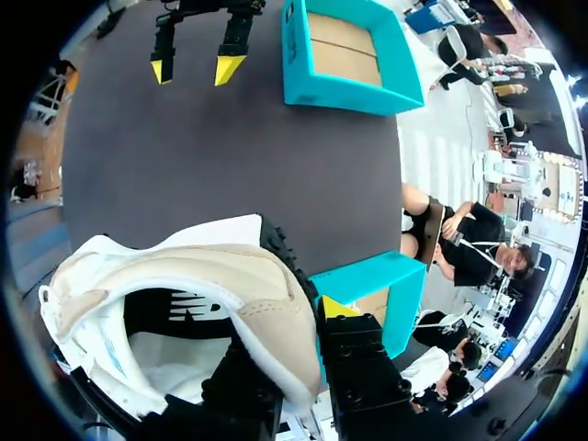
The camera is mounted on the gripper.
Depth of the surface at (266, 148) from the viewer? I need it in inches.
14.5 in
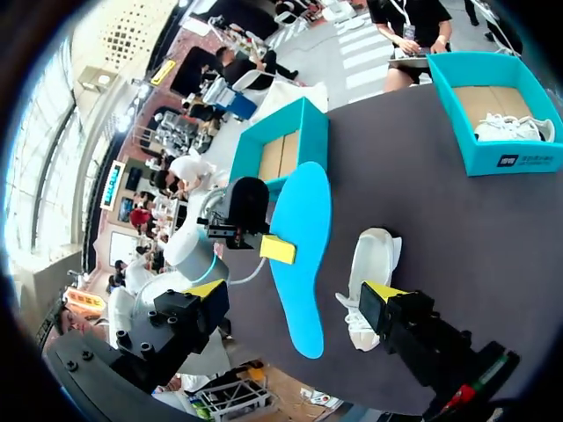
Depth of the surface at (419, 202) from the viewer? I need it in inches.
14.3 in
